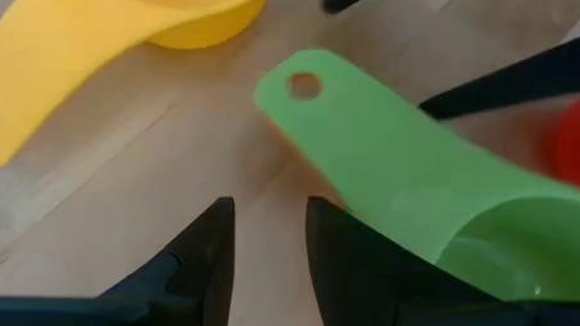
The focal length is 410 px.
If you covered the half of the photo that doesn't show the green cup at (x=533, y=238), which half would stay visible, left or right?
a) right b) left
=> a
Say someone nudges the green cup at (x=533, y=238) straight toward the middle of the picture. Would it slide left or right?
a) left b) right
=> a
